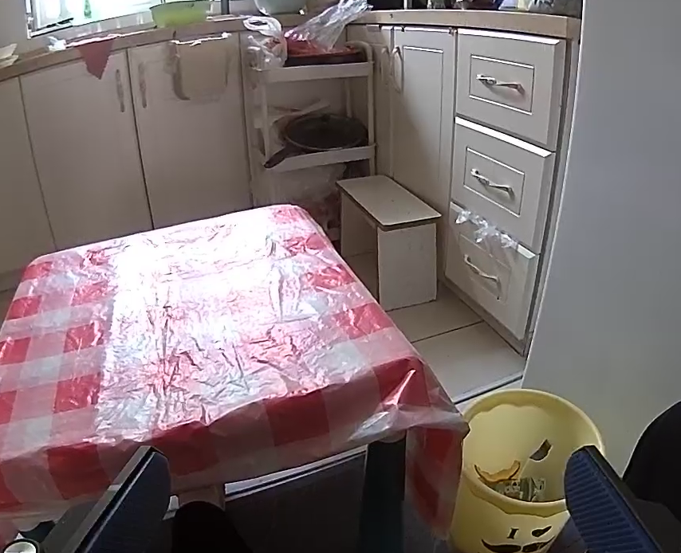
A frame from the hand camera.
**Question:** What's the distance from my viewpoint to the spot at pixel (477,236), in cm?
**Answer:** roughly 110.8 cm

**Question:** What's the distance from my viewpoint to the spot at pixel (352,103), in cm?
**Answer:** roughly 164.4 cm

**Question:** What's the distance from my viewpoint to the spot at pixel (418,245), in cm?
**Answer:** roughly 129.0 cm

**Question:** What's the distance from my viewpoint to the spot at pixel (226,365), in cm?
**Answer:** roughly 50.1 cm

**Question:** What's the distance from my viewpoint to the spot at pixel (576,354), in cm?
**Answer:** roughly 71.7 cm

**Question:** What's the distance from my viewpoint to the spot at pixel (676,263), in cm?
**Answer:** roughly 50.9 cm

